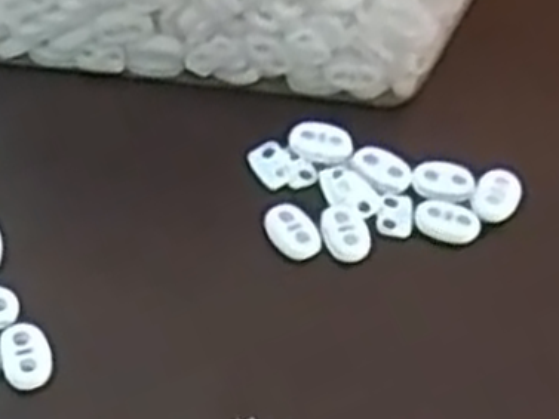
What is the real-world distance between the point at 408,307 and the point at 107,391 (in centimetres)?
10.9

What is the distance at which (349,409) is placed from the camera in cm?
36.4

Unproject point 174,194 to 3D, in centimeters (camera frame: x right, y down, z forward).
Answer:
(-3.7, -0.5, 40.6)

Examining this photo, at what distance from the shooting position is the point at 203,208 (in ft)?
1.325

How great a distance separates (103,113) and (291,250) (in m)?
0.091

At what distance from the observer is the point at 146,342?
363 millimetres

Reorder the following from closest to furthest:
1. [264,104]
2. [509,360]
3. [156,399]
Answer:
[156,399] → [509,360] → [264,104]

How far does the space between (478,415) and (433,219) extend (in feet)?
0.235

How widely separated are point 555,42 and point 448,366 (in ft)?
0.549

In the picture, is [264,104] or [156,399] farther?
[264,104]

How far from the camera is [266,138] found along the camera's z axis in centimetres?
42.8

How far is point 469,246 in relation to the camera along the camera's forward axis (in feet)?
1.349

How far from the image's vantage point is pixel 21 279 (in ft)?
1.213

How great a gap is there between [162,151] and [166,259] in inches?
1.93

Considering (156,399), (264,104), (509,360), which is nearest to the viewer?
(156,399)

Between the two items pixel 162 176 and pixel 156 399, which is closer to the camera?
pixel 156 399

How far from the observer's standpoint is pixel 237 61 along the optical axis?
43.2 centimetres

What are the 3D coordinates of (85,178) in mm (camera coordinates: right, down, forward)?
(-68, -11, 404)

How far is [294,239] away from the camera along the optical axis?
39.6cm

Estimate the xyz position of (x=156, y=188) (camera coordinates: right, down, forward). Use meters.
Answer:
(-0.043, -0.007, 0.406)

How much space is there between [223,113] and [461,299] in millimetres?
111

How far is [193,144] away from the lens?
0.423m
